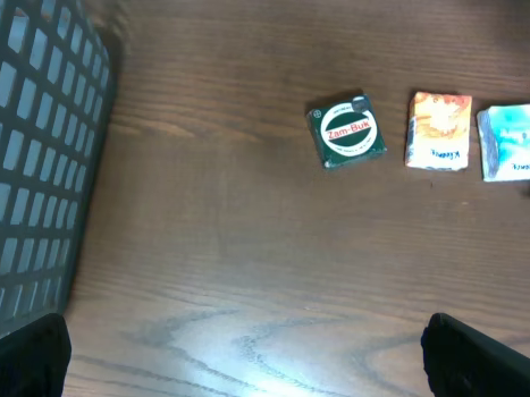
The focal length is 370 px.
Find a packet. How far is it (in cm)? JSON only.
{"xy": [437, 148], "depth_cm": 36.2}
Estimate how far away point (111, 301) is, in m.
0.391
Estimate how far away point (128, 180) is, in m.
0.406
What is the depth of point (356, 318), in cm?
37.3
